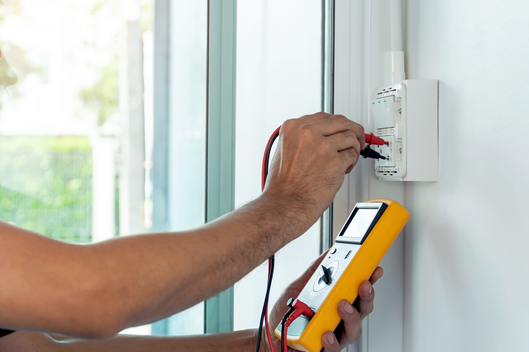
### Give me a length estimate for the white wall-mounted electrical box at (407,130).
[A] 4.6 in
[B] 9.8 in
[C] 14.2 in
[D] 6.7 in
[A]

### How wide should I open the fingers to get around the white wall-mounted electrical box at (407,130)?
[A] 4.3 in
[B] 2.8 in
[B]

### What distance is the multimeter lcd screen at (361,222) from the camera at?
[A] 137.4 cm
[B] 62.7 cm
[B]

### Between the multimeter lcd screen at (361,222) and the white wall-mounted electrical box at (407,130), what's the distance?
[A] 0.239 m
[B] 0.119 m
[B]

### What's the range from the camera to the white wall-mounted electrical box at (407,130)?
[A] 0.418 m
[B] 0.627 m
[B]

